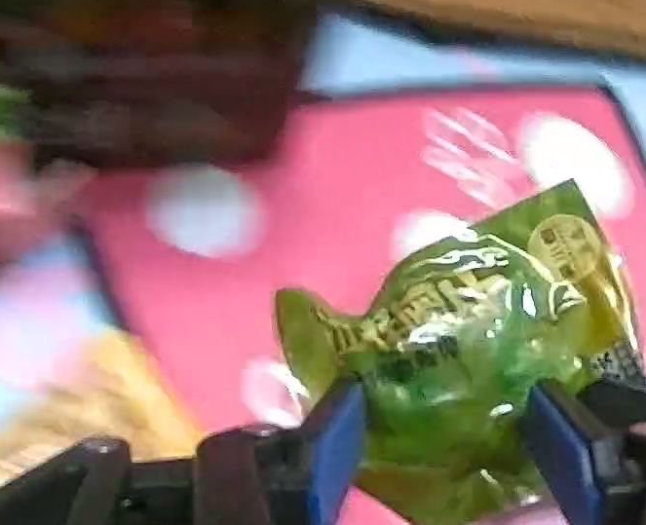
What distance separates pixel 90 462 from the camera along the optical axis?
0.307ft

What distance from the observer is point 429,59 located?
237 millimetres

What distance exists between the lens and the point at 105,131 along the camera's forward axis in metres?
0.168

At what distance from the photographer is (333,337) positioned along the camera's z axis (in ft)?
0.519

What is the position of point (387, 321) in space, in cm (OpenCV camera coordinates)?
(1.3, 1.3, 15.3)

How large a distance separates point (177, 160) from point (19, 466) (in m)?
0.092

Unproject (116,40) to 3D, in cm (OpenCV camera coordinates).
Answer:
(-4.5, -4.6, 14.5)

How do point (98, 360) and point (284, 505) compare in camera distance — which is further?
point (98, 360)

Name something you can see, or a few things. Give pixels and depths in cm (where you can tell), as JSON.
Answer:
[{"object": "translucent green snack packet", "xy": [462, 319], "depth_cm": 15.1}, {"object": "yellow packet", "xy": [82, 427]}, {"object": "cartoon mat", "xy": [394, 183], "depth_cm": 20.7}]

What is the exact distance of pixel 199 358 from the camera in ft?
0.544

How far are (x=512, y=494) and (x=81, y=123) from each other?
12.8 cm

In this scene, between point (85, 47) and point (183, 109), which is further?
point (183, 109)

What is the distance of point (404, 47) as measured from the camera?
9.32 inches

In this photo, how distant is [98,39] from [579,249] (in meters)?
0.117

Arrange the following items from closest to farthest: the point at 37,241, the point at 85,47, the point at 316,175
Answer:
the point at 85,47
the point at 37,241
the point at 316,175

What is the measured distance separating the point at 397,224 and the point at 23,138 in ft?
0.335

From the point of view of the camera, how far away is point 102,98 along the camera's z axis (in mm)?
159

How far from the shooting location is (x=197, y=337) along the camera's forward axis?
0.552ft
